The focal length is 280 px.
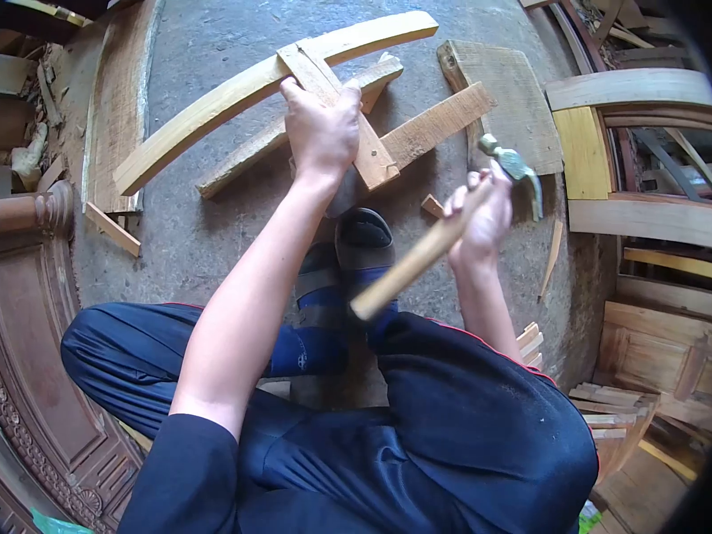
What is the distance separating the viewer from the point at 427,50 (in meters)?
0.494

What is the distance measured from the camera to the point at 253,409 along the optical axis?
368mm

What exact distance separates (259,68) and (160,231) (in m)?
0.400

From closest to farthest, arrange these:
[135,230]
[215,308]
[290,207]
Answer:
[215,308]
[290,207]
[135,230]

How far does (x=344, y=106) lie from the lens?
0.794ft

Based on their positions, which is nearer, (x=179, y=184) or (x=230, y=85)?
(x=230, y=85)

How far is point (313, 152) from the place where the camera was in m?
0.243

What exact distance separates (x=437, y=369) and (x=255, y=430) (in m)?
0.255

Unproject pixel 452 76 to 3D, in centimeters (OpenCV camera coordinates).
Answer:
(23.6, -44.4, 50.0)

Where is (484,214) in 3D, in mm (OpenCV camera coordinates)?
(142, -58, 276)

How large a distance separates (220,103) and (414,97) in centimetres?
43.1

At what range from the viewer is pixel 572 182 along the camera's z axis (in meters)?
0.580

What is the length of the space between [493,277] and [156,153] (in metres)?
0.426

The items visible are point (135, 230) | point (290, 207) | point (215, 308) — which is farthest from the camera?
point (135, 230)

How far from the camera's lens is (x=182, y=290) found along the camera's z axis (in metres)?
0.497

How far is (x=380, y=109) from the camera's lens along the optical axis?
1.646ft

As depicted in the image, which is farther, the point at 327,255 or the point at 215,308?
the point at 327,255

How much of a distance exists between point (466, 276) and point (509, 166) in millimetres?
149

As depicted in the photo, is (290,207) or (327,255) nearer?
(290,207)

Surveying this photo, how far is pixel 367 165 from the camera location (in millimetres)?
274

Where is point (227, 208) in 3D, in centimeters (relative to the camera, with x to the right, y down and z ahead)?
(-25.1, -11.6, 48.9)

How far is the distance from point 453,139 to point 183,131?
52.2cm

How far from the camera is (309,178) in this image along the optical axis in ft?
0.792
